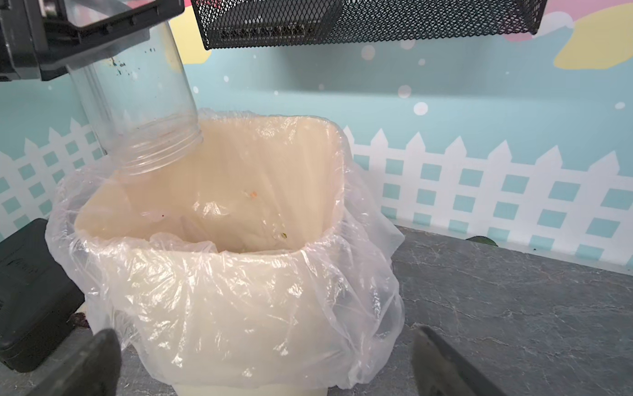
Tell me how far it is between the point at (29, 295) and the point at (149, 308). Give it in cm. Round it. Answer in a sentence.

The estimated distance from the point at (149, 308) to the point at (29, 295) is 39 centimeters.

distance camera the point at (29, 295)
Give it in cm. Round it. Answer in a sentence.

In camera coordinates, the point at (29, 295) has a depth of 39 centimeters.

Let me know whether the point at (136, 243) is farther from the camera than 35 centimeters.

nope

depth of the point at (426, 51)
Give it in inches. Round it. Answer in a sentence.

Looking through the camera, the point at (426, 51) is about 20 inches away.

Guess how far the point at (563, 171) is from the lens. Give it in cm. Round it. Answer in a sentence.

The camera sees the point at (563, 171) at a depth of 54 centimeters.

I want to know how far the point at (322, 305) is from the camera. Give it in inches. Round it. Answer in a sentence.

The camera is separated from the point at (322, 305) by 7 inches.

